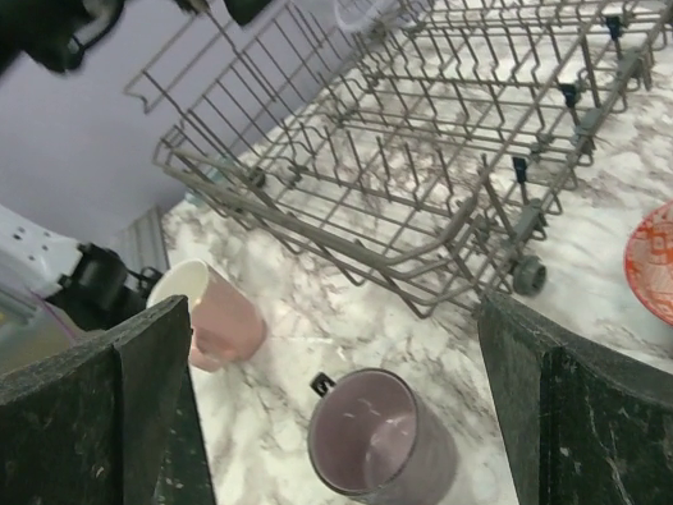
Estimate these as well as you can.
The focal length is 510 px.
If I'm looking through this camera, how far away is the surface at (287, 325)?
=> 57.8 centimetres
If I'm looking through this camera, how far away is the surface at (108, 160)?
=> 84.9 centimetres
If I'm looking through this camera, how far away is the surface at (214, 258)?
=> 73.3 centimetres
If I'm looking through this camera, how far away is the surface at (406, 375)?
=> 46.2 centimetres
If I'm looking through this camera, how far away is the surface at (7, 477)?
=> 7.1 centimetres
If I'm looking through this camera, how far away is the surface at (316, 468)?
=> 35.4 centimetres
